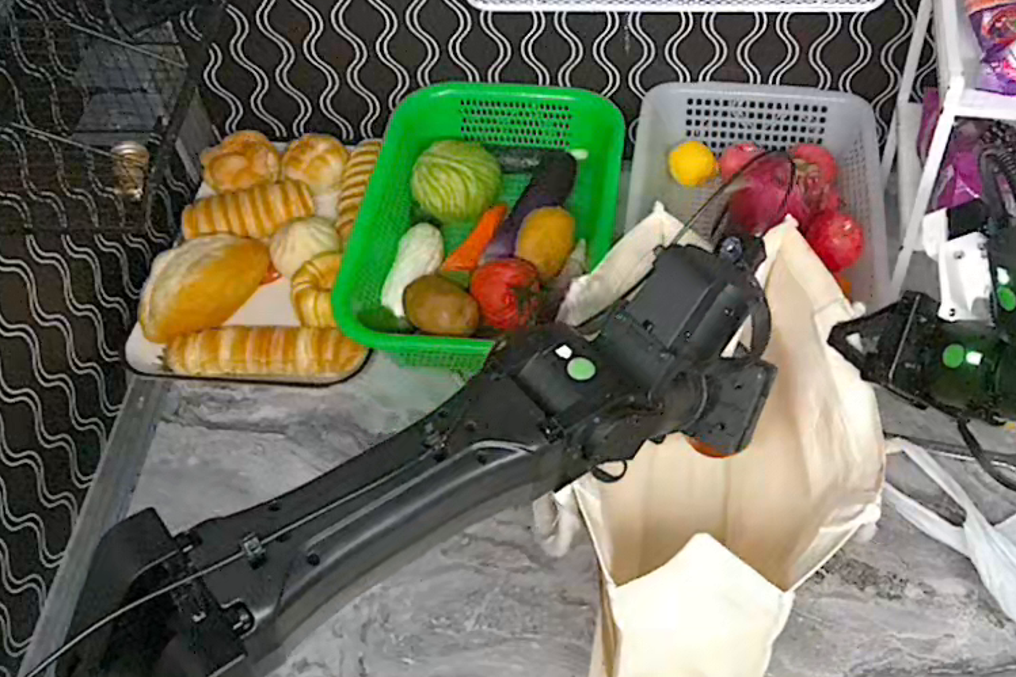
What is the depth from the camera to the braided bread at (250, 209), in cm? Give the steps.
True size: about 14.1 cm
Edges: (185, 220), (315, 198)
Size in pixels = sqrt((315 - 185)^2 + (220 - 198)^2) = 132 px
Focal length: about 1010 px
Distance from the camera = focal length * true size / size in pixels = 1010 * 14.1 / 132 = 107.9 cm
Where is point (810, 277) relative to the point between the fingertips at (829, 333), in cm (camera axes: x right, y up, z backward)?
-1.0, 4.2, -2.7
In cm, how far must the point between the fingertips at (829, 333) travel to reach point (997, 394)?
16.3
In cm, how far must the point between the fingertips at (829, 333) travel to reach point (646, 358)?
22.1
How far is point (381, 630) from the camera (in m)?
0.884
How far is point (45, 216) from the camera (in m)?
0.945
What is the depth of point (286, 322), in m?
1.067
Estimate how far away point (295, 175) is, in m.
1.176
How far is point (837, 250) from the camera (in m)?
1.040
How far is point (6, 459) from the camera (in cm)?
87.2
